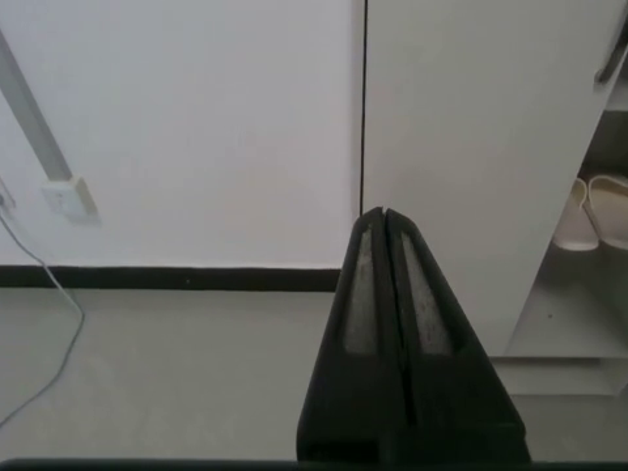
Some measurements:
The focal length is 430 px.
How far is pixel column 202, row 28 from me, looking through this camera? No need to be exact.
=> 0.76 m.
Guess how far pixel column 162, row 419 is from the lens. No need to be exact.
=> 0.94 m.
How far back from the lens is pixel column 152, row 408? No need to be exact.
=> 0.96 m.
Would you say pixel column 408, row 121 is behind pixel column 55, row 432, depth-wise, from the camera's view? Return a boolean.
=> False
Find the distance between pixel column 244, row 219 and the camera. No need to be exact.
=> 1.03 m.
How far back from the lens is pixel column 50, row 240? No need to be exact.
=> 1.13 m.
